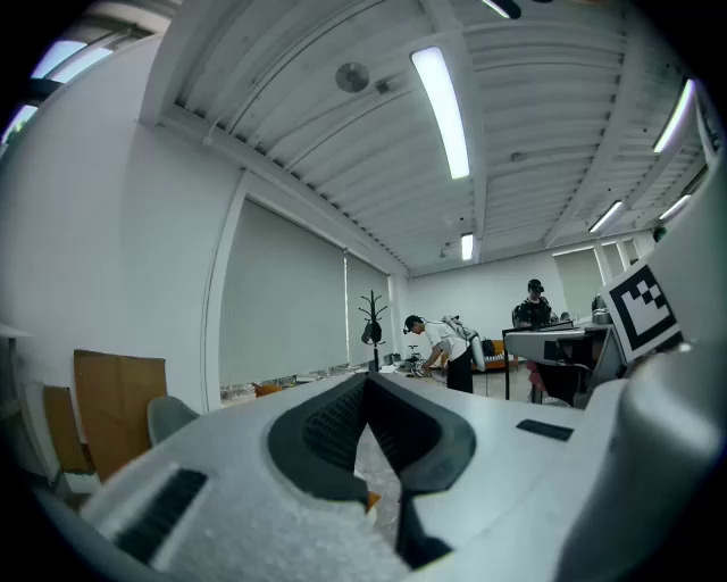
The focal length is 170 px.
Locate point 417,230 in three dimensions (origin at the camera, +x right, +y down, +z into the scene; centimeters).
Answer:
(100.7, -113.5, 296.9)

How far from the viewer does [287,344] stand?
5.454ft

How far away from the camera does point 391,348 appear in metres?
3.77

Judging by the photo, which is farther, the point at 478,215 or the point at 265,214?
the point at 478,215

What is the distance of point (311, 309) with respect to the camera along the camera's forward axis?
2.03 metres

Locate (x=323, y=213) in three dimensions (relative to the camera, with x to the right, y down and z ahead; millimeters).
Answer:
(-513, -1028, 2090)

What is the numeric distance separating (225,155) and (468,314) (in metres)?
5.13

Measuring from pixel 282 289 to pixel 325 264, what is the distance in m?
0.82

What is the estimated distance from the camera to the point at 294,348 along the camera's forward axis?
67.77 inches

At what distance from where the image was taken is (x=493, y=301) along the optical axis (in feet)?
11.92

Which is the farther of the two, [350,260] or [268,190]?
[350,260]

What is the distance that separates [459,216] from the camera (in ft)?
8.22

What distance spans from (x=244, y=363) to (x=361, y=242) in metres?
2.41

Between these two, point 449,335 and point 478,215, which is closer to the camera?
point 449,335

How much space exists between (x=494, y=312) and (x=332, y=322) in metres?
3.85

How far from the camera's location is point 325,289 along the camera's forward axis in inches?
90.28

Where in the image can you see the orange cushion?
(370,498)

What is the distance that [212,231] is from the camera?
104.2 cm
